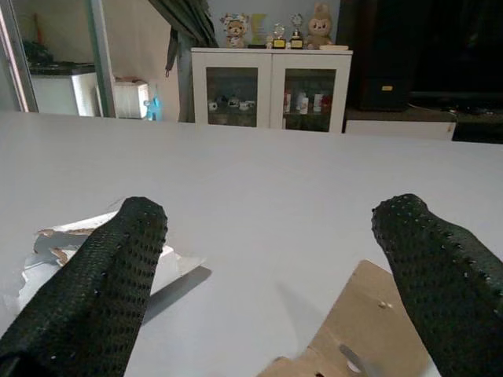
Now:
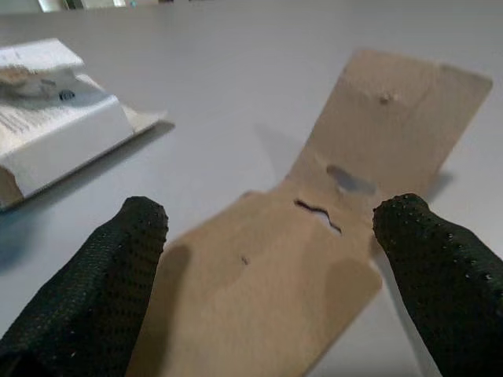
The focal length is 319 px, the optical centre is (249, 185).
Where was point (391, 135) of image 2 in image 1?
[386, 333]
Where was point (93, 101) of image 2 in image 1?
hidden
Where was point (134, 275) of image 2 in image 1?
on the gripper
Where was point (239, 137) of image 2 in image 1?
[266, 296]
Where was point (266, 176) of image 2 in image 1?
[288, 341]
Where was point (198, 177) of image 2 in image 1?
[234, 334]
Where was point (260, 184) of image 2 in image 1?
[284, 349]
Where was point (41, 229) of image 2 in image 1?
hidden
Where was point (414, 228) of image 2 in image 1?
on the gripper
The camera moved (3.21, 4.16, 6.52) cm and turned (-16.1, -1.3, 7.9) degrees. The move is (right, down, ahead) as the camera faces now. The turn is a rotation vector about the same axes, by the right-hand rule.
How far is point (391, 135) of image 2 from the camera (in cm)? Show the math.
Match in image 1: (386, 333)
Lens distortion: small
Without the rotation = (386, 333) rotated by (16.1, 1.3, -7.9) degrees = (396, 217)
Parallax in y = 217 − 135 = 82 px
Pixels from centre = 217 − 185 = 32 px
Depth = (focal length × move down − pixels from centre × move ahead) / parallax = (319 × 4.16 − 32 × 6.52) / 82 = (1327.04 − 208.64) / 82 = 1118.4 / 82 = 13.6 cm
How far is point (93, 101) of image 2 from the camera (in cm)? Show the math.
Match in image 1: hidden, so can't triangulate
Depth ≈ 17.4 cm
